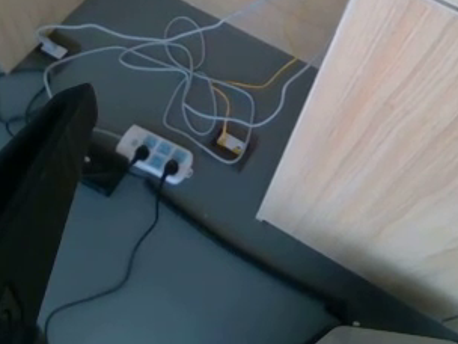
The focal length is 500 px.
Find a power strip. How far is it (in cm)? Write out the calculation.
Position in the image: (137, 138)
Edge pixels: (148, 173), (164, 139)
Apparent size = √((164 − 148)² + (173 − 139)²) = 38 px
Actual size ≈ 7.9 cm
Depth = focal length × actual size ÷ apparent size = 500 × 7.9 ÷ 38 = 103.9 cm
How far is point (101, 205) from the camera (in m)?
1.013
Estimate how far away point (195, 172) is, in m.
1.067
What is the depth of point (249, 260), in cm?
99.5
